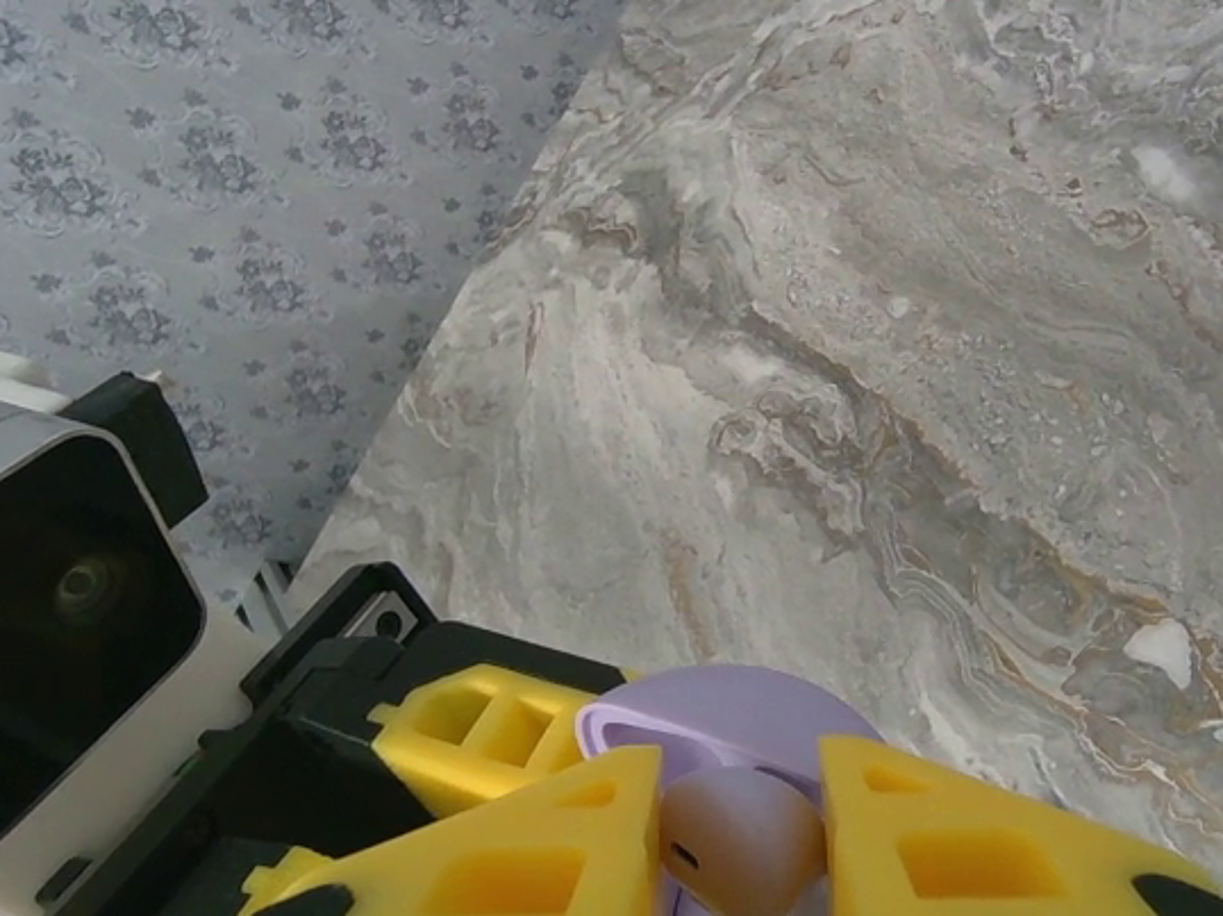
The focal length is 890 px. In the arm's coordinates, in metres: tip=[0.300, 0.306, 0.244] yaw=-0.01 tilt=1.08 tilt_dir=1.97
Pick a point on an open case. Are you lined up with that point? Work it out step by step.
Open case: pixel (724, 712)
Going straight down, the gripper lands at: (740, 784)
Gap right in the image ≈ -0.006 m
Gap up in the image ≈ 0.009 m
Image right, in the arm's axes = (cos(yaw), sin(yaw)) = (cos(-0.01), sin(-0.01)) = (1.000, -0.010)
Image up, in the arm's axes = (-sin(yaw), cos(yaw)) = (0.010, 1.000)
Move = gap right × image right + gap up × image up = -0.006 × (1.000, -0.010) + 0.009 × (0.010, 1.000) = (-0.006, 0.009) m
New position = tip + move = (0.300, 0.306) + (-0.006, 0.009) = (0.294, 0.315) m
Distance to move = √((-0.006)² + 0.009²) = 0.011 m
Lined up (within 0.02 m)? 0.011 < 0.02, so yes
